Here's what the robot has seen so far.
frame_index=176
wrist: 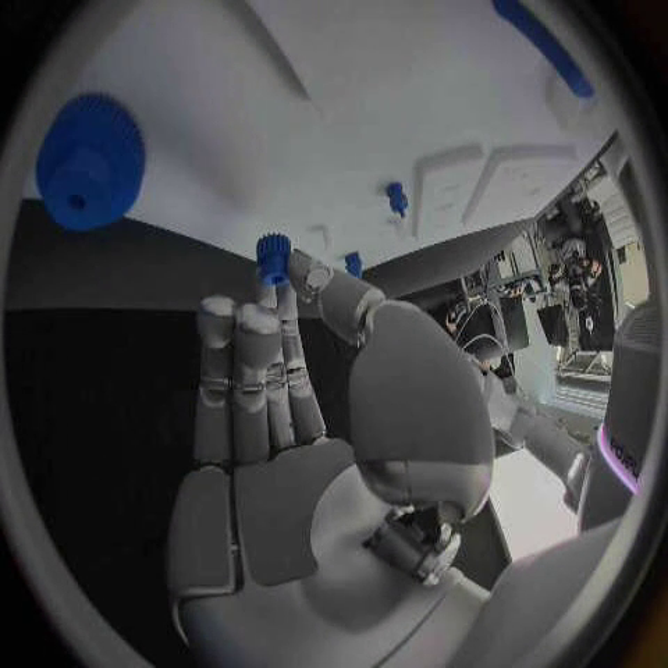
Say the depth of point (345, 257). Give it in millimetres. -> Roughly 224 mm.
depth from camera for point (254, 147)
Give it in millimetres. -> It's 71 mm away.
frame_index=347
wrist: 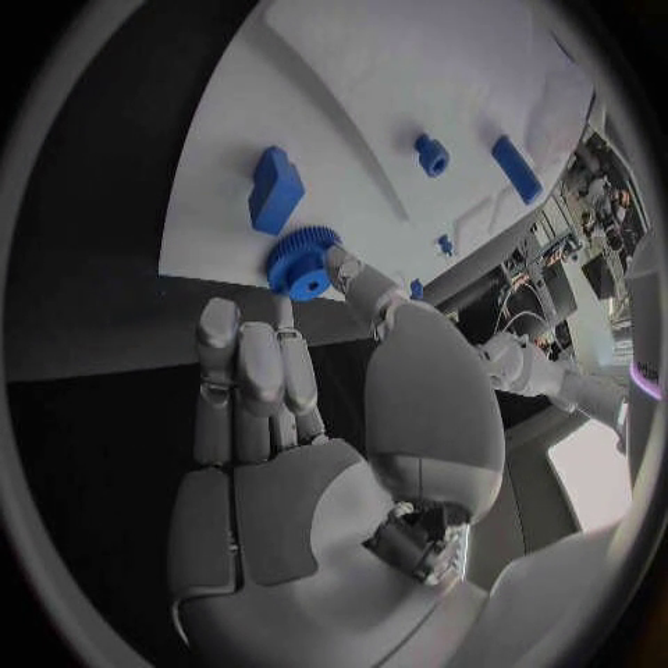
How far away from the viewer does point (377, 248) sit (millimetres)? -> I'd estimate 166 mm.
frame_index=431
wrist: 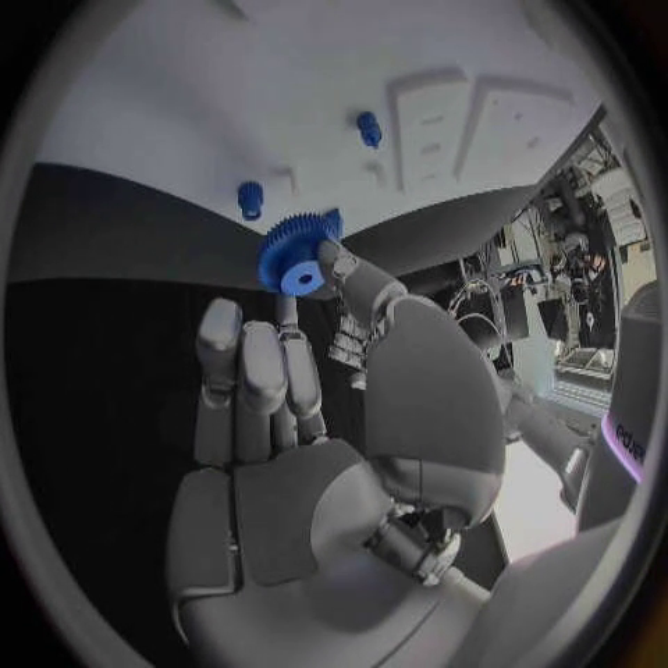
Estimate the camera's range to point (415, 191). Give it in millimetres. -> 178 mm.
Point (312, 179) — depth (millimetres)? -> 142 mm.
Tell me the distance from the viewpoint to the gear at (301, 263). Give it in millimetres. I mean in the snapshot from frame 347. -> 119 mm.
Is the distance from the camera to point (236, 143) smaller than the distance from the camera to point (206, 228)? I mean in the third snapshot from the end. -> yes
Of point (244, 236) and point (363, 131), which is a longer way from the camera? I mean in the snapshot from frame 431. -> Probably point (244, 236).
